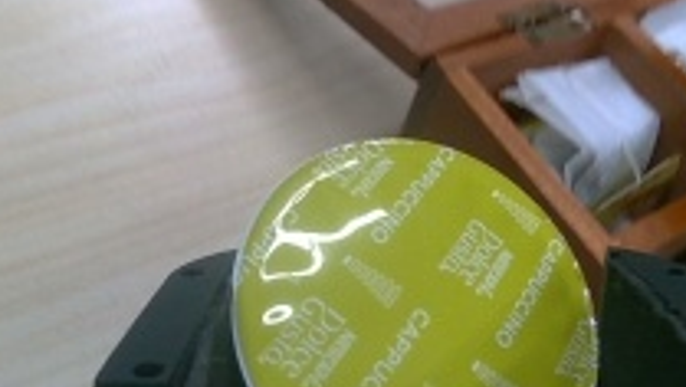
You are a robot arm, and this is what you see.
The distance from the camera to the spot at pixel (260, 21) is 252mm.
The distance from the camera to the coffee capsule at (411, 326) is 91mm.
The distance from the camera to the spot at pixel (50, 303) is 175mm.
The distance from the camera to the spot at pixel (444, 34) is 190mm.
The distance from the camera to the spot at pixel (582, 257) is 154mm.
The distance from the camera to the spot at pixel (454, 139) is 181mm.
